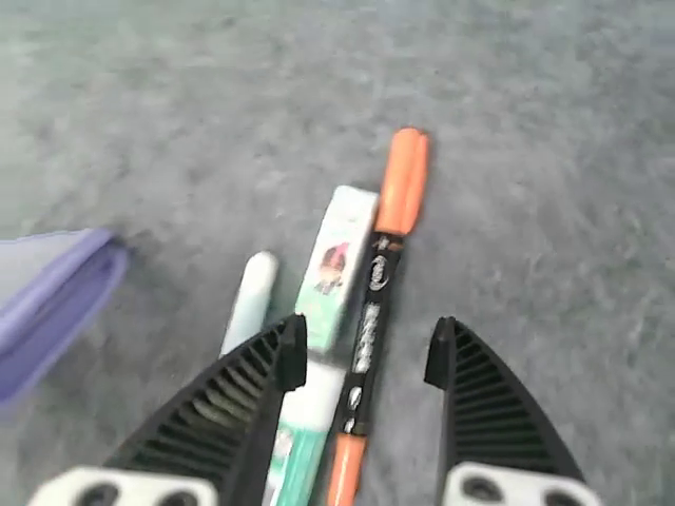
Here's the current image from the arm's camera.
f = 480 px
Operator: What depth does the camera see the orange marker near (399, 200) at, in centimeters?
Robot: around 17.7 centimeters
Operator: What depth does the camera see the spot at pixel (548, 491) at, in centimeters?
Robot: around 7.2 centimeters
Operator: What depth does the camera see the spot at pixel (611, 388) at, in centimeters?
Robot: around 16.3 centimeters
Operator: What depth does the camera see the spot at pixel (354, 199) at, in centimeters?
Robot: around 17.7 centimeters
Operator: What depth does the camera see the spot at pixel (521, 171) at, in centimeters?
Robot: around 17.8 centimeters
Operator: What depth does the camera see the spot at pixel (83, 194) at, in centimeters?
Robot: around 22.9 centimeters
